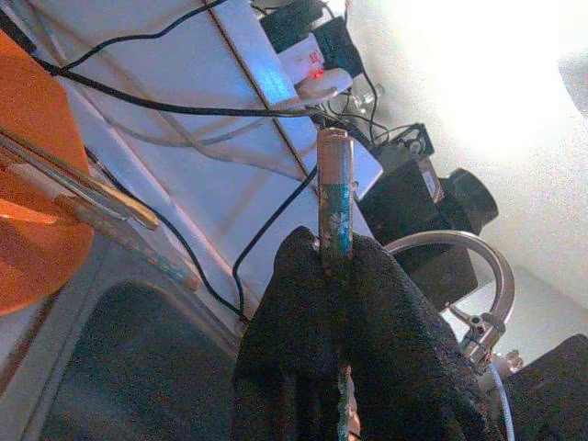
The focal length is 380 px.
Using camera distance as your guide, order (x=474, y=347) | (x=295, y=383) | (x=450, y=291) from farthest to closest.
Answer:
(x=450, y=291) > (x=474, y=347) > (x=295, y=383)

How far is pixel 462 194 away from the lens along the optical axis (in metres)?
0.696

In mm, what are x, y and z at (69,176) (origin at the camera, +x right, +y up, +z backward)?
(-123, 24, -201)

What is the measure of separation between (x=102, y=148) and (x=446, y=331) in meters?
0.407

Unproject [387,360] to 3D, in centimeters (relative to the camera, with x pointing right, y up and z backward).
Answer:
(1.5, -2.3, -6.0)

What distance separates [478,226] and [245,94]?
20.47 inches

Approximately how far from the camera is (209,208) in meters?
0.453

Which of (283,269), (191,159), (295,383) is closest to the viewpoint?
(295,383)

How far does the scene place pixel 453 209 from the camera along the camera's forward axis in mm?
685

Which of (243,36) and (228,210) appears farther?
(228,210)

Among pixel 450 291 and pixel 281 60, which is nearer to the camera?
pixel 281 60

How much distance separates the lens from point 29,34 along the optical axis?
332mm

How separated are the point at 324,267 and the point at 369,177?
14.92 inches

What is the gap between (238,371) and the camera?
0.064 m

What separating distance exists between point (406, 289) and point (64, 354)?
0.231 m

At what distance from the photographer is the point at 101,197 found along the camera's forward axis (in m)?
0.213

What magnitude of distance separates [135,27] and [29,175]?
8.84 inches

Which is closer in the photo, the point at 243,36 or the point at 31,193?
the point at 31,193

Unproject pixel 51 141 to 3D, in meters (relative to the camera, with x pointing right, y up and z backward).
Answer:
(-0.156, 0.051, -0.238)

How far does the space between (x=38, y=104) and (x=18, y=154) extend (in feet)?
0.252

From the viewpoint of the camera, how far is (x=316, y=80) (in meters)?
0.434

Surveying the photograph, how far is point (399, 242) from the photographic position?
0.482 metres

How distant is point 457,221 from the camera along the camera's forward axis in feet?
2.255
